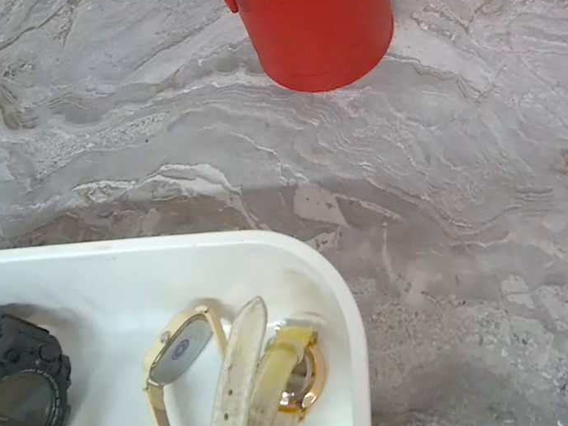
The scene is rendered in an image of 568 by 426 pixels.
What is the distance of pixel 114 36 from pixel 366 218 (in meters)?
0.25

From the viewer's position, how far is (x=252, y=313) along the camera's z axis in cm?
20.5

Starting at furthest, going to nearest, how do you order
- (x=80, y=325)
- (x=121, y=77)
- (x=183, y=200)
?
(x=121, y=77) → (x=183, y=200) → (x=80, y=325)

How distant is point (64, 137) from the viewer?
0.39 meters

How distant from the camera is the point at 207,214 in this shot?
326 mm

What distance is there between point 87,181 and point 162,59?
0.10 metres

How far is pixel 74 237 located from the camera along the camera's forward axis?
0.35 metres

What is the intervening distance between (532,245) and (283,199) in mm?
134

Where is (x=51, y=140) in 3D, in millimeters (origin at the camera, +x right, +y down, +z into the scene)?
(-155, -48, 396)

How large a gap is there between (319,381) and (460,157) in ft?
0.43

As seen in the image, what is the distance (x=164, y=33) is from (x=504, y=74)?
24.5 centimetres

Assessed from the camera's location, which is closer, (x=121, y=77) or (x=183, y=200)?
(x=183, y=200)

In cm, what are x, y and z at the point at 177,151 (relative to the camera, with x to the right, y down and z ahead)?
(-6.5, -3.7, 35.6)

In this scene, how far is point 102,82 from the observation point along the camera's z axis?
40.7 cm

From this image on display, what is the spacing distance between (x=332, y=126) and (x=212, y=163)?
0.08m

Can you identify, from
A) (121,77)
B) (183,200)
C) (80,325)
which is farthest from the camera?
(121,77)

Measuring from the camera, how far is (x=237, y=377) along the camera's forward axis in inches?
7.80

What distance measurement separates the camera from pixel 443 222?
0.913 ft

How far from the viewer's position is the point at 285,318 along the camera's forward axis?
0.27 m

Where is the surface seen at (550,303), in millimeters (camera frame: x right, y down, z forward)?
(123, 38, 246)

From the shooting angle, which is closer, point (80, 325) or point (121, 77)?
point (80, 325)

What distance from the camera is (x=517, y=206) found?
270 millimetres
